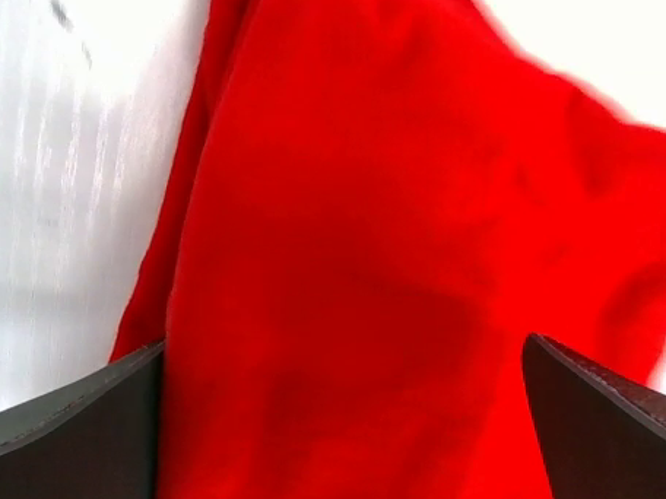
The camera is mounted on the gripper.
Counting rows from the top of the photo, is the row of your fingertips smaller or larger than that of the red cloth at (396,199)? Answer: The row number is larger for the fingertips.
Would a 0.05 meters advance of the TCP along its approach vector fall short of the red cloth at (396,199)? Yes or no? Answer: No.
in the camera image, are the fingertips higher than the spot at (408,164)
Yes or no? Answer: No.
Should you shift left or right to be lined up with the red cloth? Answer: The answer is right.
